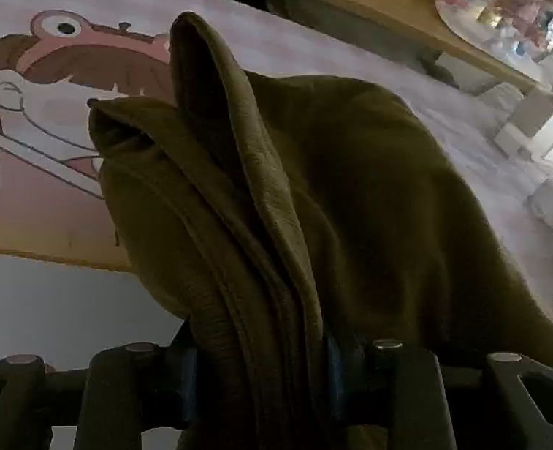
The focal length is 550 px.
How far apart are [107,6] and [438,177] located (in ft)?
1.044

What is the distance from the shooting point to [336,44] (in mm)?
542

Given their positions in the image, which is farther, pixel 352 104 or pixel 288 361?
pixel 352 104

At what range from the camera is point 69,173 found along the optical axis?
277 millimetres

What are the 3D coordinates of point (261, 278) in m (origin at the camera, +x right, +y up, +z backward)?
(-0.004, -0.012, -0.127)

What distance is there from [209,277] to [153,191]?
0.086ft

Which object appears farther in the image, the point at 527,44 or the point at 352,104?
the point at 527,44

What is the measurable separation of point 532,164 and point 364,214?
1.553ft

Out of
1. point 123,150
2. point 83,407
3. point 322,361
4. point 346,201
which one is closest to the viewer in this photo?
point 83,407

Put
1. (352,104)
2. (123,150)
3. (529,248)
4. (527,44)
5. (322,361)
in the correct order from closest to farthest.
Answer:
(322,361) < (123,150) < (352,104) < (529,248) < (527,44)

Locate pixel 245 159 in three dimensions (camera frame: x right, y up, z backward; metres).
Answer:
(-0.007, 0.015, -0.130)

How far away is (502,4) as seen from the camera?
594 millimetres

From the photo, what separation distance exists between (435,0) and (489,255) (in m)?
0.615

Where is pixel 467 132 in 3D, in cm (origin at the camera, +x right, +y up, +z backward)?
(20.2, 9.6, -54.8)

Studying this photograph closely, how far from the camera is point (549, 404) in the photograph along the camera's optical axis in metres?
0.080

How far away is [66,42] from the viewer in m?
0.346

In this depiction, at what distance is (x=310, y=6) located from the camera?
0.573 metres

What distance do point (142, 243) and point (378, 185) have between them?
90 mm

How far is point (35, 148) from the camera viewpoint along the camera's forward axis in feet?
0.905

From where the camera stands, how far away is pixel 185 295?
0.129 meters

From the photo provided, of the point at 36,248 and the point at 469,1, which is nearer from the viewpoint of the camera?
the point at 36,248

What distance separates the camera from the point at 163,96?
1.165 feet

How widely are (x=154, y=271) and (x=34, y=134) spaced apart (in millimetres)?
190
